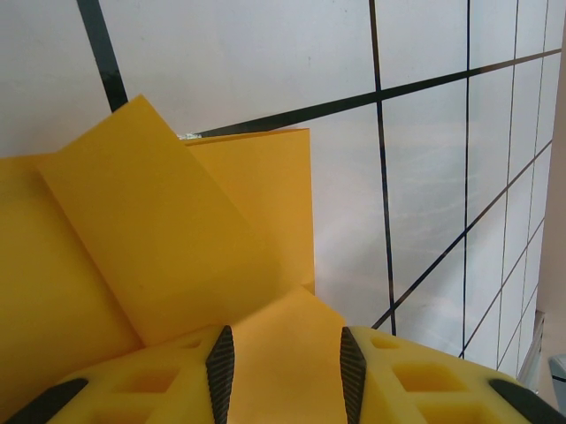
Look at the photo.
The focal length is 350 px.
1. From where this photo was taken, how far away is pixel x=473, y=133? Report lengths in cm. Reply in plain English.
Close to 22.0 cm.
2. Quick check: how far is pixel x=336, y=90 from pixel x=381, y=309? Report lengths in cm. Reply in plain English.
Approximately 10.1 cm.
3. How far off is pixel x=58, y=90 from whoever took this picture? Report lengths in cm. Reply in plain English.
6.3 cm, roughly.
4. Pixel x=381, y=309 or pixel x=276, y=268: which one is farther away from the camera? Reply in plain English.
It's pixel x=381, y=309.
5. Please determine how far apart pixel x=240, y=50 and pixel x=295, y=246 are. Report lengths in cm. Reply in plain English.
Around 5.9 cm.
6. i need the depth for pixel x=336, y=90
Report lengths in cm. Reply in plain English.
Maybe 11.8 cm.
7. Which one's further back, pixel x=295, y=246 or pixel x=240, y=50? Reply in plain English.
Farther: pixel x=295, y=246
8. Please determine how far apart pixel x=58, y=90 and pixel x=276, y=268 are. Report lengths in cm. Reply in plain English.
Around 6.6 cm.
